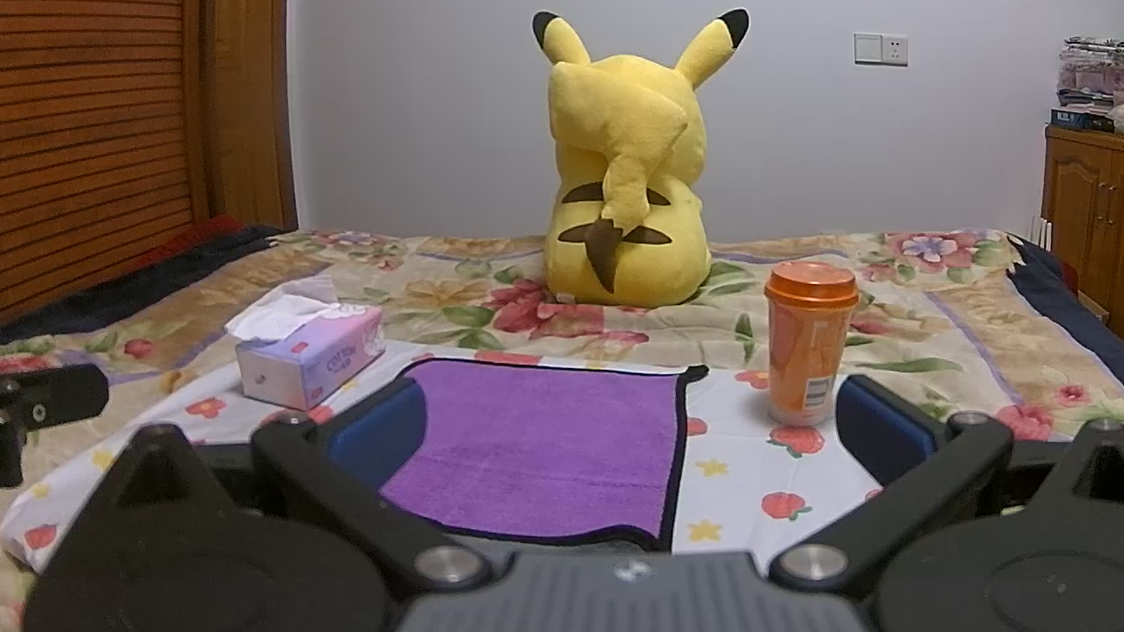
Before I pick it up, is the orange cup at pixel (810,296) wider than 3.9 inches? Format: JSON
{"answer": false}
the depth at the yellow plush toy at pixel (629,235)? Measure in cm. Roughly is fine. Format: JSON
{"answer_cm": 85}
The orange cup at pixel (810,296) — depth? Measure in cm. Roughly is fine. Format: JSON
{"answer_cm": 50}
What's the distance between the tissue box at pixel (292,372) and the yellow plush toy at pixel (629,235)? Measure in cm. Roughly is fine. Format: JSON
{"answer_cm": 48}
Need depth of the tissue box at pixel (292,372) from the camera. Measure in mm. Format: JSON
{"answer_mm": 514}
